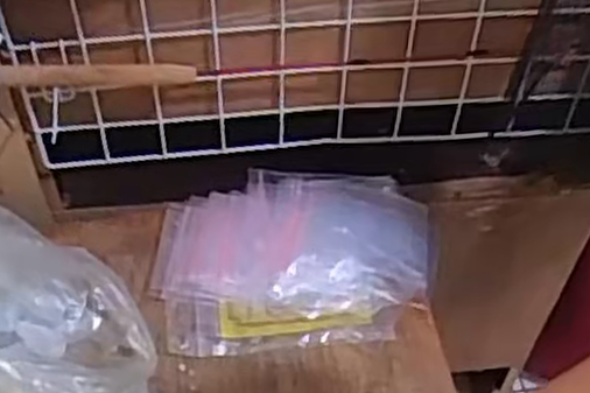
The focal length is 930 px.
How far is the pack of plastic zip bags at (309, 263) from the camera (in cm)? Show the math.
Edges: (154, 274), (431, 242)
True size: about 25.9 cm
Apparent size = sqrt((431 - 154)^2 + (274 - 242)^2) = 279 px
Depth = focal length * true size / apparent size = 930 * 25.9 / 279 = 86.3 cm
